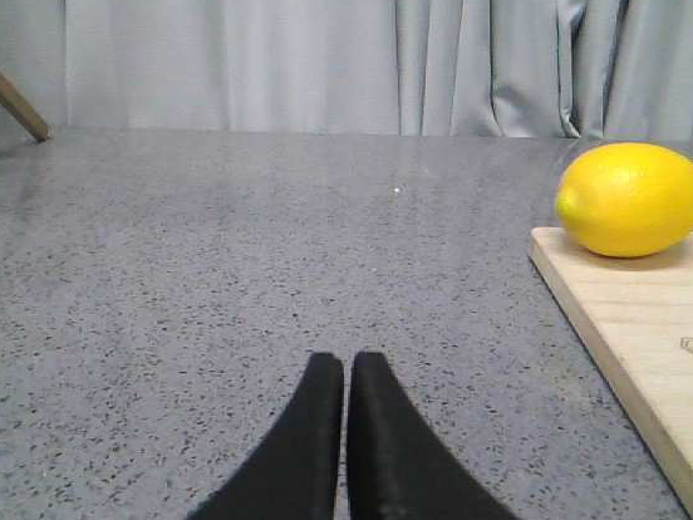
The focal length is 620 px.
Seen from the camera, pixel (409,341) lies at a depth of 12.2 inches.
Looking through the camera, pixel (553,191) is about 20.7 inches away.
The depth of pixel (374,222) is 17.8 inches.
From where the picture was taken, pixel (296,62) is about 26.4 inches away.
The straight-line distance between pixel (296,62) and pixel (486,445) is 20.7 inches.
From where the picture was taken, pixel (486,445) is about 9.6 inches away.
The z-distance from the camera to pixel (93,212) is 18.1 inches.
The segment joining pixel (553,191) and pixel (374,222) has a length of 6.9 inches.
